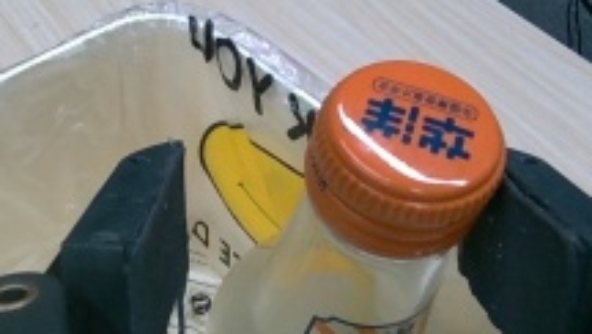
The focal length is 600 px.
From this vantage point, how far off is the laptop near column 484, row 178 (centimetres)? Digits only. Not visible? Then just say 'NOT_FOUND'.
NOT_FOUND
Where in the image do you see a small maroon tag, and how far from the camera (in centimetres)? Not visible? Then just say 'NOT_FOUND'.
NOT_FOUND
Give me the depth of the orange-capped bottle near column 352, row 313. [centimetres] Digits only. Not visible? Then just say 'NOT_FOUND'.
10
